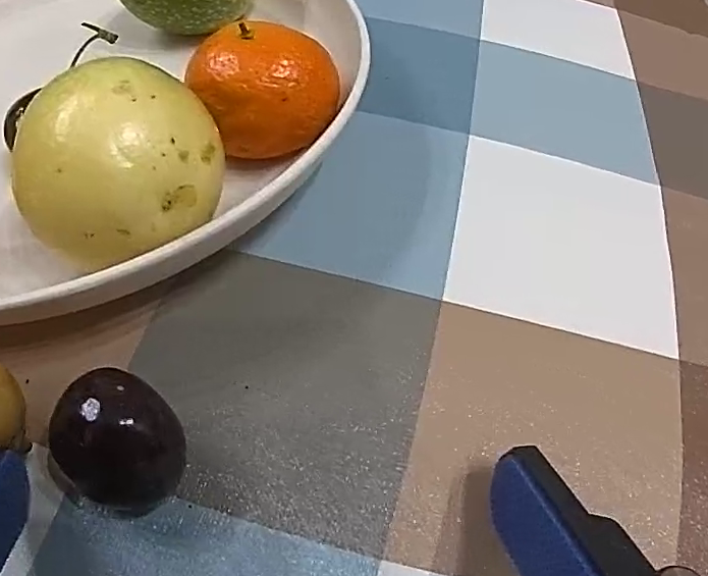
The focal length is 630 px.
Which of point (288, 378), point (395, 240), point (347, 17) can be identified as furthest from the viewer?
point (347, 17)

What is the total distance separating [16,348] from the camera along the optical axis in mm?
140

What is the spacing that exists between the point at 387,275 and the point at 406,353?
0.077 feet

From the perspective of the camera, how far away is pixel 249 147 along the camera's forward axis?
0.168m

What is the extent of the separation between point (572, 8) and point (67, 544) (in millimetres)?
295

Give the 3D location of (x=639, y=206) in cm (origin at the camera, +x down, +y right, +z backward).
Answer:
(-2.6, 9.4, -18.8)

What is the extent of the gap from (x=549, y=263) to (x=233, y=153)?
0.307 ft

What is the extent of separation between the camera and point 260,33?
16.1 cm

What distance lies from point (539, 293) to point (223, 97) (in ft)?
0.322

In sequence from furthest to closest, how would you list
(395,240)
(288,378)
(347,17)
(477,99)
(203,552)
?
(477,99) → (347,17) → (395,240) → (288,378) → (203,552)

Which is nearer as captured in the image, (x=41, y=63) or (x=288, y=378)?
(x=288, y=378)

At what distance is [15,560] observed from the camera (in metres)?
0.109

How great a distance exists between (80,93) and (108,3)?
14.4 cm

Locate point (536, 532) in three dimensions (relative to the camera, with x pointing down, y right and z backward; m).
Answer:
(0.041, 0.032, -0.097)

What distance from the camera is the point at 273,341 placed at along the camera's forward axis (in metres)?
0.148

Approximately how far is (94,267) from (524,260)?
11.2 cm

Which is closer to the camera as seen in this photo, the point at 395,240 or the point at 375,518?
the point at 375,518

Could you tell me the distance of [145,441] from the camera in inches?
4.29

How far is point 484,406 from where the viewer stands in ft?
0.466

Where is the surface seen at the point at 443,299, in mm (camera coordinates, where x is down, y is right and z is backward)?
(3, 23, -159)

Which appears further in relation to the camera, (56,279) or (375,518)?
(56,279)

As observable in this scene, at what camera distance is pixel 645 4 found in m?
0.287

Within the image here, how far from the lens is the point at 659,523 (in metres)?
0.126
